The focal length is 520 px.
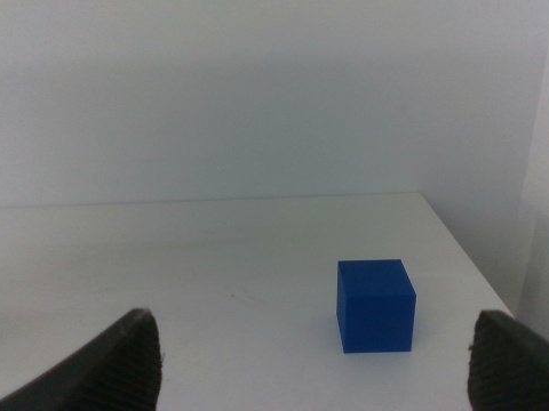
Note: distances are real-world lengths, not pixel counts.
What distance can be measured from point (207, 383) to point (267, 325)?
0.249 ft

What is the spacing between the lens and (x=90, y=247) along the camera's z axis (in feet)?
1.819

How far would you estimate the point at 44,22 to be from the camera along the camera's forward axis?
22.68 inches

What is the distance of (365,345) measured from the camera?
377 millimetres

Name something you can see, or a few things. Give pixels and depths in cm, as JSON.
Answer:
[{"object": "blue cube", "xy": [375, 305], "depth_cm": 36.2}]

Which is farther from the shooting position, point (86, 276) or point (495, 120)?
point (495, 120)

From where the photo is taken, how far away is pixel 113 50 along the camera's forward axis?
59.0cm

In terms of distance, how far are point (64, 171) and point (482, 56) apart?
521 millimetres

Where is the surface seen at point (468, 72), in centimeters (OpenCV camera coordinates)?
(23.0, -15.8, 61.2)

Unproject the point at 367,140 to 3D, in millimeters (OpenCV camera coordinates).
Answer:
(116, -80, 640)

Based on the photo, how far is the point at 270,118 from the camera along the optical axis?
2.051 feet

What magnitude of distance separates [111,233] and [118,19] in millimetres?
237

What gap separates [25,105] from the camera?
613 mm

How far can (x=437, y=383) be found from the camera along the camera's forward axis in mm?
351

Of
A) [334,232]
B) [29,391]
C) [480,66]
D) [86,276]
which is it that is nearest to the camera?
[29,391]

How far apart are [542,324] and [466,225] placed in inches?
5.99

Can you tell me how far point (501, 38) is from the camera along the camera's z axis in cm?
59.8

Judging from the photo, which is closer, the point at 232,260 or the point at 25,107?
the point at 232,260
